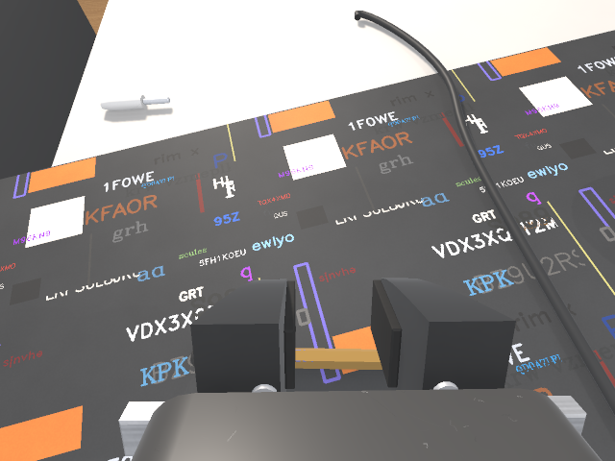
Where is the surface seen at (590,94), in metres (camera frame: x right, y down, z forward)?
(0.170, -0.082, 0.252)

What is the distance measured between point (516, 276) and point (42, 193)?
26.4 centimetres

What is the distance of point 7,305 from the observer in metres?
0.210

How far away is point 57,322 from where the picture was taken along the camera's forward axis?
0.203 m

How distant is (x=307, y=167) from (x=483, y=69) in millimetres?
138

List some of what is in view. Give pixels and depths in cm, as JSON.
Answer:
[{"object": "plug", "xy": [131, 102], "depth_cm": 28.0}]

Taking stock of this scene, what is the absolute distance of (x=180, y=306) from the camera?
20.1 centimetres

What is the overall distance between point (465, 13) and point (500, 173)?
15.6 centimetres

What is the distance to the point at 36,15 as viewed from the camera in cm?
84.0

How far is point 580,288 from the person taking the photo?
0.187 m

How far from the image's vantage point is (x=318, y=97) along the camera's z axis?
0.906 ft

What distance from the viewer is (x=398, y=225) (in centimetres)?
21.4

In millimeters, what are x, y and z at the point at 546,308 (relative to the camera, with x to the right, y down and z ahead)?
(105, 34, 184)

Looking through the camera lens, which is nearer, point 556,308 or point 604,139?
point 556,308

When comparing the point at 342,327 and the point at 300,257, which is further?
the point at 300,257

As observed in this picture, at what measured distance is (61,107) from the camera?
885mm

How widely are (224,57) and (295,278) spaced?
0.194 metres

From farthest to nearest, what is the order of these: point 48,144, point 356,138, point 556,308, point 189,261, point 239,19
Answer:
1. point 48,144
2. point 239,19
3. point 356,138
4. point 189,261
5. point 556,308
